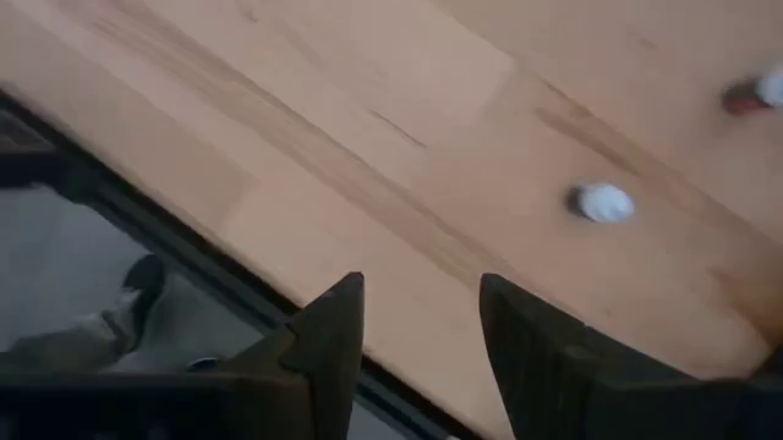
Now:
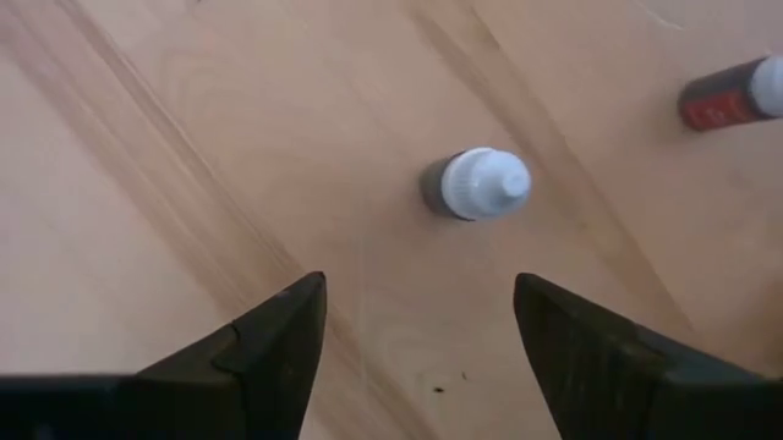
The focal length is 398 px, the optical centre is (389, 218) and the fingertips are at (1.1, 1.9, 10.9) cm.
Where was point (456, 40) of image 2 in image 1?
[566, 119]
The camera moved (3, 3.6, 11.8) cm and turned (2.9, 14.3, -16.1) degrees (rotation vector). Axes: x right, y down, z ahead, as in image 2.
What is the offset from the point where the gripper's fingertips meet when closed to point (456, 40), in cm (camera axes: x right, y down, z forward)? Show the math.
In image 1: (566, 119)
Lens distortion: small
Without the rotation = (566, 119) rotated by (-2.9, -14.3, 16.1) degrees = (473, 182)
Shift in y = 182 - 40 = 142 px
Pixels from centre = 182 - 218 = -36 px
Depth = (focal length · move down - pixels from centre · move ahead) / shift = (398 · 3.6 - (-36) · 11.8) / 142 = (1432.8 - (-424.8)) / 142 = 1857.6 / 142 = 13.1 cm
Right of the camera = (x - centre x) · depth / focal length = (456 - 389) · 13.1 / 398 = 2.2 cm
Down from the camera = (y - centre y) · depth / focal length = (40 - 218) · 13.1 / 398 = -5.9 cm
Offset = (right, down, depth) - fingertips = (2.2, -5.9, 13.1) - (1.1, 1.9, 10.9) = (1.1, -7.8, 2.2) cm
Would the fingertips close on that exact spot? no
